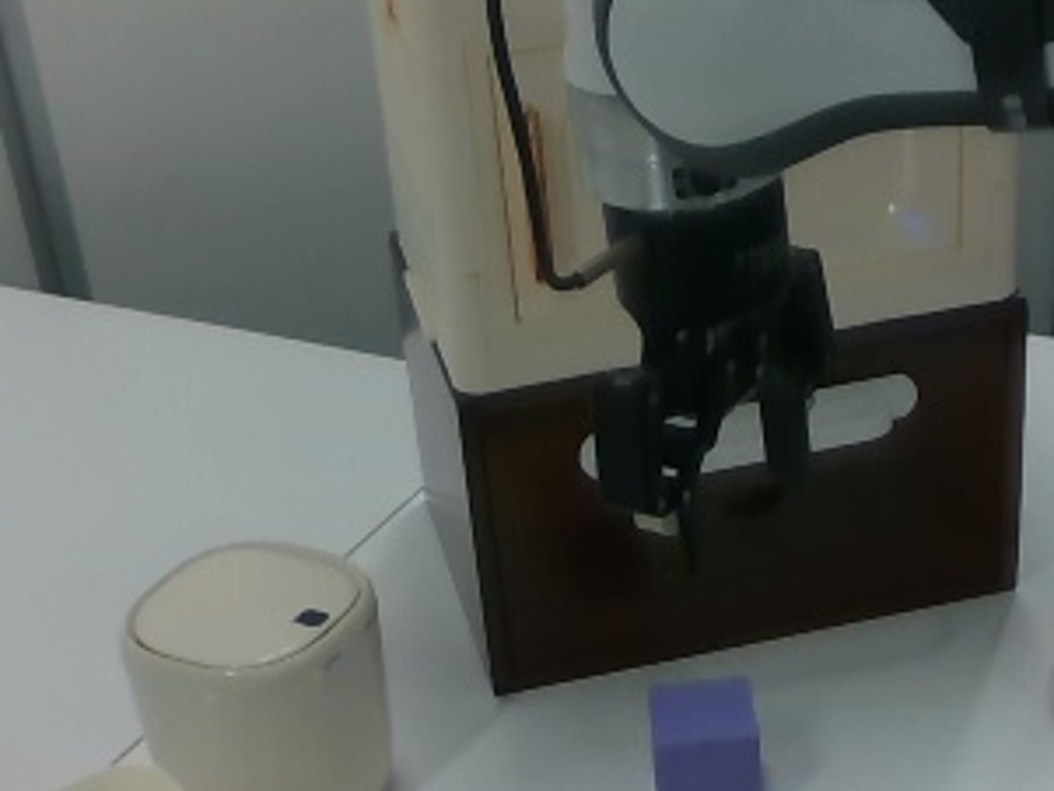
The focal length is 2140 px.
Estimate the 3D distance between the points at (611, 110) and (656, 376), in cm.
11.4
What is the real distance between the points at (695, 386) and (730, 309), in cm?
4.0
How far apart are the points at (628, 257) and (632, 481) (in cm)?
9.3
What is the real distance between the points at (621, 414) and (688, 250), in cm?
7.2
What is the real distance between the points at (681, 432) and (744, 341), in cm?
5.1
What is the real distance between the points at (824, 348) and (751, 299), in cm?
10.8
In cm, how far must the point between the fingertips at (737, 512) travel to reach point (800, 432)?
4.8
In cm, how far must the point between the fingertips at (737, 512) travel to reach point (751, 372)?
7.1
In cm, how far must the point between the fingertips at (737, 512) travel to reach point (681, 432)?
7.7
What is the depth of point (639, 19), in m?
0.685
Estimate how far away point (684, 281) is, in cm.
85.7
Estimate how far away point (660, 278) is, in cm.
86.0
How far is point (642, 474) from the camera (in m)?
0.873
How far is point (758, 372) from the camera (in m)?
0.925
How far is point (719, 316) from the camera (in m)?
0.864
